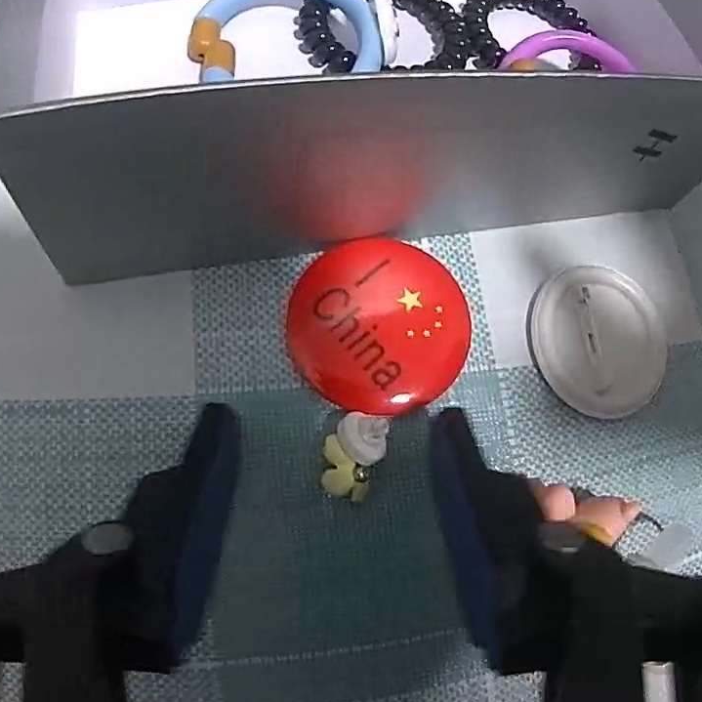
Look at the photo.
### In the image, going from the red badge to the grey box at (133, 170), is the direction up or down?
up

### The grey box at (133, 170) stays put; if you carried the red badge there, would you move it right or left across the image?
left

### Compared with 90 mm, is the red badge wider?
nope

